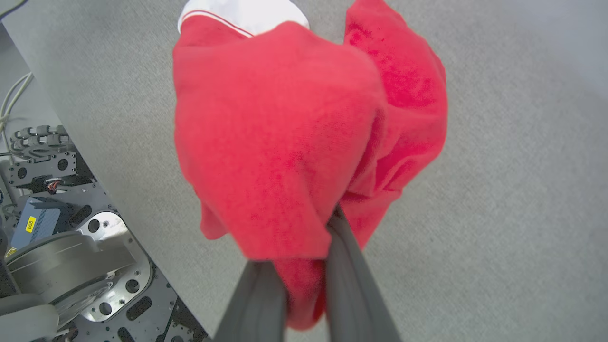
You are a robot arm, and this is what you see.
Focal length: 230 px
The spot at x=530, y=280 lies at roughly 21.0 cm from the camera.
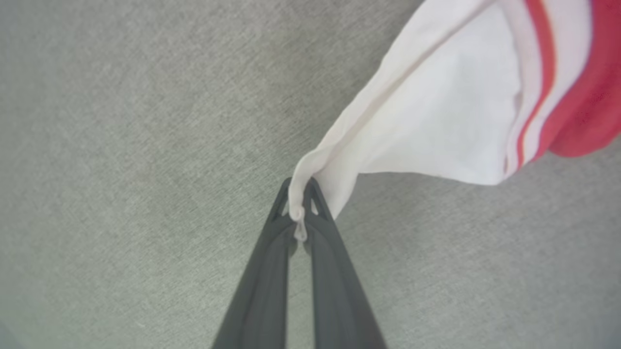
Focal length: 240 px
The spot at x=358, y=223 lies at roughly 12.4 cm from the camera.
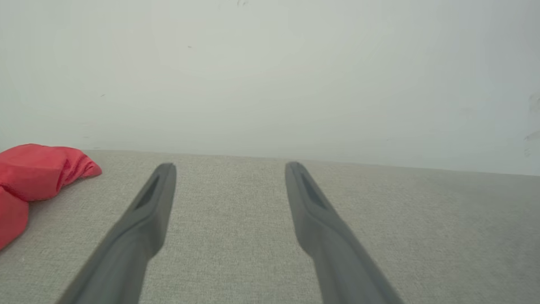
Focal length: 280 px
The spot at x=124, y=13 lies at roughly 54.2 cm from the camera.
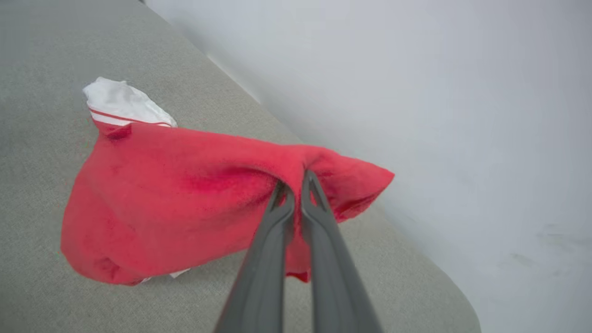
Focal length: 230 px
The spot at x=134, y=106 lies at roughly 32.5 cm from the camera.
